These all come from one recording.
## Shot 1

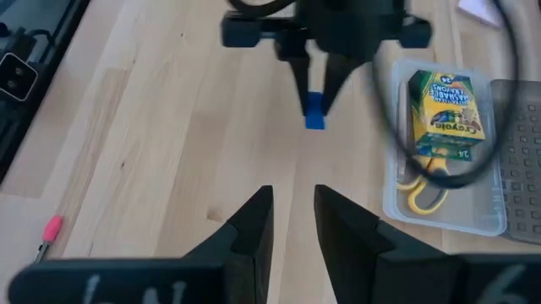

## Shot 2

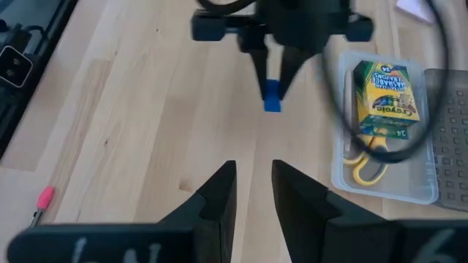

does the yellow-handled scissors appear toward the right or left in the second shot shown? right
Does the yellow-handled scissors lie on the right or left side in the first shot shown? right
